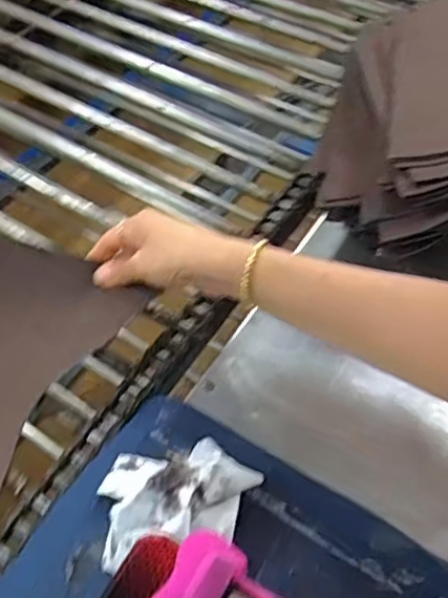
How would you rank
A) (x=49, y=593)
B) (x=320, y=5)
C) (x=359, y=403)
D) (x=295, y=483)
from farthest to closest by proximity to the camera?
(x=320, y=5), (x=359, y=403), (x=295, y=483), (x=49, y=593)

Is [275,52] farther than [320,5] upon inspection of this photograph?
No

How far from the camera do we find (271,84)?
0.755 meters

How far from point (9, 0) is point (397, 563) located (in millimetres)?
820

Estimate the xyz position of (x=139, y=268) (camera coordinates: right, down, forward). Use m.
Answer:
(-0.064, -0.024, 0.486)

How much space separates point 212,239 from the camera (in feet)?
1.552

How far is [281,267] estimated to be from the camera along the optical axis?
0.449 m

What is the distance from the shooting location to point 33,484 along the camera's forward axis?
47.2cm

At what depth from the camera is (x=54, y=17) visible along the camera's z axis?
83.1cm

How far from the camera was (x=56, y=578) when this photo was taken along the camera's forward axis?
0.420 meters

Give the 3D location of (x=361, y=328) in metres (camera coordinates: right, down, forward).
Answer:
(0.091, 0.018, 0.438)

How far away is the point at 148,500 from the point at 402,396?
212mm

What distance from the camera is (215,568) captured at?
0.302 m

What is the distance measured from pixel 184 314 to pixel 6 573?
9.04 inches

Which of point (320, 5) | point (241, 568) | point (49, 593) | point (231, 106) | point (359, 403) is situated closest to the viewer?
point (241, 568)

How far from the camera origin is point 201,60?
2.602 feet

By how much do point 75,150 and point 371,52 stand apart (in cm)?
32.0

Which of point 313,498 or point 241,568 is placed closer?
point 241,568

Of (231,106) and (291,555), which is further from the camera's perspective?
(231,106)

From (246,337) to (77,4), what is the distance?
580mm

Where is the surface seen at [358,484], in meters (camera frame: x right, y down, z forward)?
(0.092, 0.125, 0.474)

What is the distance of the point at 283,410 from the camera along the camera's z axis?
0.502 metres

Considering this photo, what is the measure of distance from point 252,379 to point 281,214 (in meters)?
0.184
